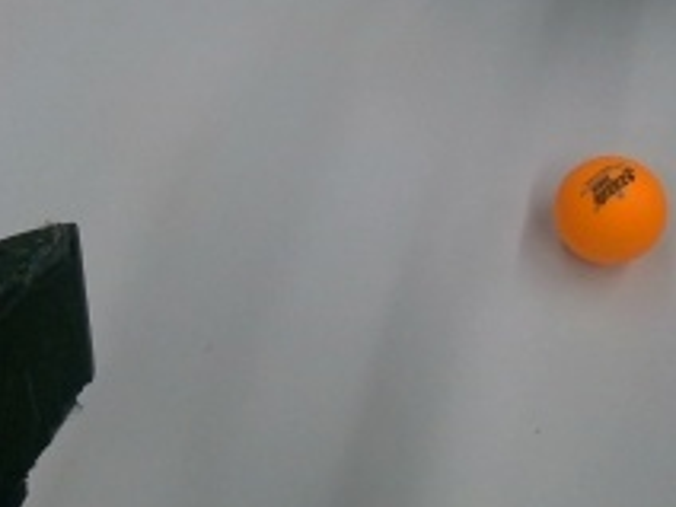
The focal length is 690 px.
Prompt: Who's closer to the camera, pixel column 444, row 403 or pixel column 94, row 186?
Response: pixel column 444, row 403

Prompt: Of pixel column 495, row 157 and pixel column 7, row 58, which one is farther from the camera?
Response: pixel column 7, row 58

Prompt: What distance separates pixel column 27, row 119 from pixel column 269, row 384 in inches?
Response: 7.5

